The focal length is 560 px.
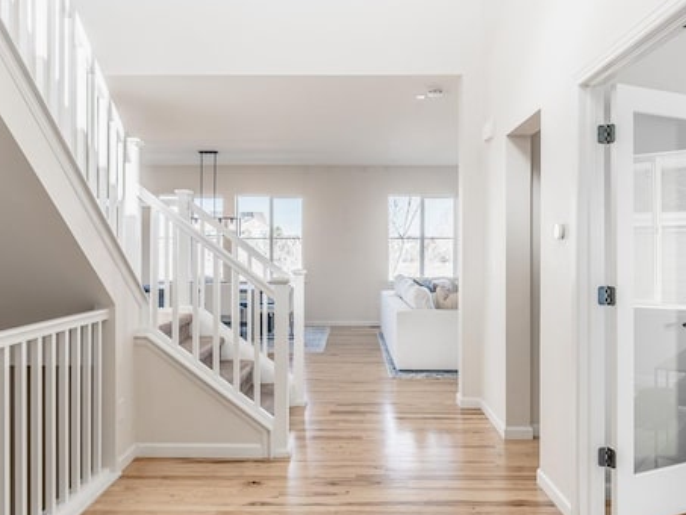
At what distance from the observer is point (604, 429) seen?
2.37 m

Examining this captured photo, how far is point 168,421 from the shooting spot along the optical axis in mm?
3164

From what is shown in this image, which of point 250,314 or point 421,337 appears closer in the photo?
point 250,314

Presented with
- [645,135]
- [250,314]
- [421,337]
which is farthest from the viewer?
[421,337]

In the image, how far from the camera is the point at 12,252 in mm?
2489

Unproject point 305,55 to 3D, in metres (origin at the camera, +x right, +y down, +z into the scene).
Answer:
(-0.29, -1.54, 4.30)

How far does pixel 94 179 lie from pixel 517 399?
2786 millimetres

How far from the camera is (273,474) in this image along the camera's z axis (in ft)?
9.58

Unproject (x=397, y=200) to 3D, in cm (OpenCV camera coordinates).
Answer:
(89, -92, 912)

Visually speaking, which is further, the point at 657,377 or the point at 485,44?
the point at 485,44

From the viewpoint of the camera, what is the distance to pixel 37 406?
224 centimetres

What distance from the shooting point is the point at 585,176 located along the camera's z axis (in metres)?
2.36

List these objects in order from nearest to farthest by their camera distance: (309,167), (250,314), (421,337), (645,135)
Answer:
(645,135) → (250,314) → (421,337) → (309,167)

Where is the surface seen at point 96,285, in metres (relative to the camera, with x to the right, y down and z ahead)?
(-1.21, 0.14, 2.72)

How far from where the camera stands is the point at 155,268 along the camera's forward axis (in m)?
3.29

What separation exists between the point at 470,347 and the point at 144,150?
5517 millimetres

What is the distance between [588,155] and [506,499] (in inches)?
64.2

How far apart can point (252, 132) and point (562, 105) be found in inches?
175

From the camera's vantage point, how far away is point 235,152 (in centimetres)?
787

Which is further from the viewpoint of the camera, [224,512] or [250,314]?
[250,314]

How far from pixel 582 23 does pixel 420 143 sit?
4732 millimetres

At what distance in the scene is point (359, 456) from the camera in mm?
3202

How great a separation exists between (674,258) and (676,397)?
626 millimetres
